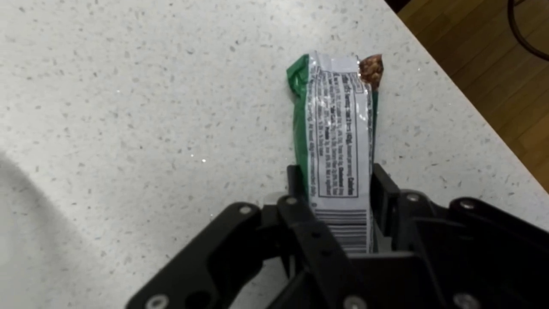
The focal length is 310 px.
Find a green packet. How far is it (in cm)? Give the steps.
Location: (334, 83)
Endpoints: (295, 151), (372, 154)
Size in the image = sqrt((372 - 295)**2 + (154 - 151)**2) = 77 px
Physical size ~ 4.0 cm
Distance from the camera = focal length * physical size / size in the image = 310 * 4.0 / 77 = 16.1 cm
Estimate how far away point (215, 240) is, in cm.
10.3
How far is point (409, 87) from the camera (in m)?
0.173
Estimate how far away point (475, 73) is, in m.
1.005
